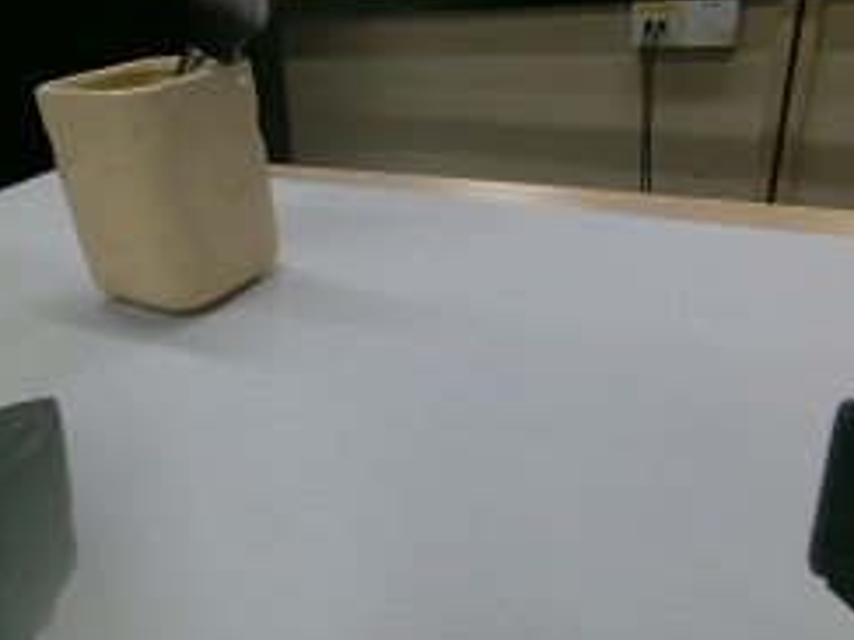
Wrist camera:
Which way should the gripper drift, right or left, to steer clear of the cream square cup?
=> Right.
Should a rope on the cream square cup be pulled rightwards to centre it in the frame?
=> Yes.
